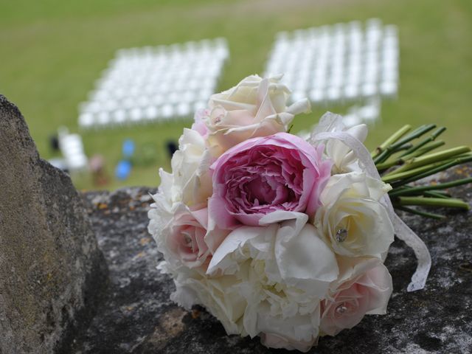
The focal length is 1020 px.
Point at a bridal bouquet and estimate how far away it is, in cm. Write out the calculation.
Location: (282, 217)
Endpoints: (160, 171), (423, 277)
Size in the image = sqrt((423 - 160)^2 + (277 - 171)^2) = 284 px
True size: about 23.6 cm
Distance = focal length * true size / size in the image = 1020 * 23.6 / 284 = 84.8 cm
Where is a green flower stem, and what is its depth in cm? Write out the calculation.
Location: (433, 158)
Endpoints: (394, 171), (469, 147)
Size in the image = sqrt((469 - 394)^2 + (171 - 147)^2) = 79 px
True size: about 8.0 cm
Distance = focal length * true size / size in the image = 1020 * 8.0 / 79 = 103.3 cm
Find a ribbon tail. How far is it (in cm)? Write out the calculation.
Location: (418, 253)
Endpoints: (395, 214), (424, 286)
Size in the image = sqrt((424 - 395)^2 + (286 - 214)^2) = 78 px
True size: about 7.1 cm
Distance = focal length * true size / size in the image = 1020 * 7.1 / 78 = 92.8 cm
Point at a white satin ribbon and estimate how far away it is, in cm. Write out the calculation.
Location: (394, 218)
Endpoints: (340, 131), (427, 277)
Size in the image = sqrt((427 - 340)^2 + (277 - 131)^2) = 170 px
True size: about 15.3 cm
Distance = focal length * true size / size in the image = 1020 * 15.3 / 170 = 91.8 cm
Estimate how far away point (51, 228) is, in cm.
91.6
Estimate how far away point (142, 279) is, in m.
1.029
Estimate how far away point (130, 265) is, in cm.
105.6
